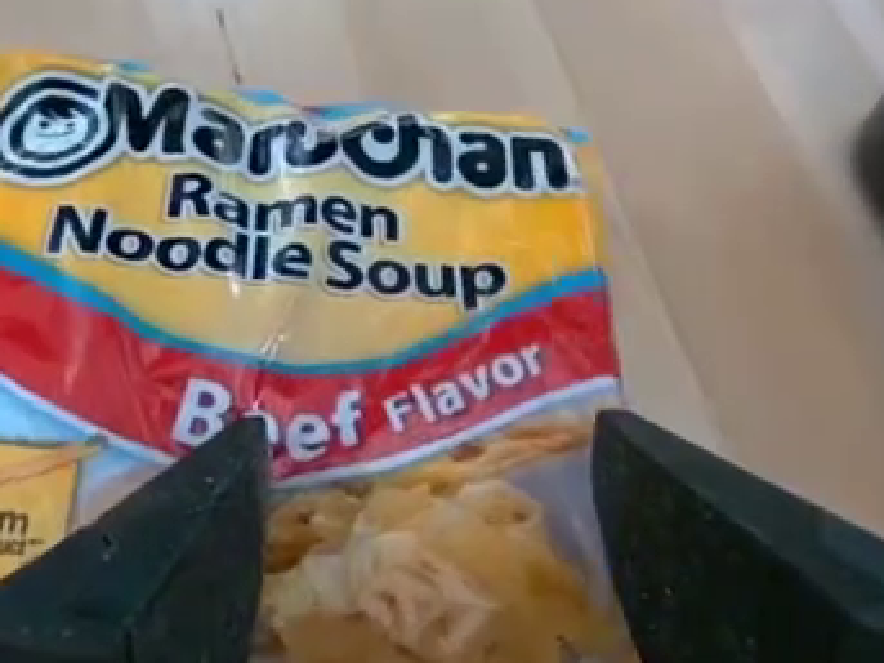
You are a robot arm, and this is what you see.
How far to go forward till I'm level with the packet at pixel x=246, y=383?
About 0.6 cm, forward only.

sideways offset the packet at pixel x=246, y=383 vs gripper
2.4 cm to the left to line up with the packet at pixel x=246, y=383.

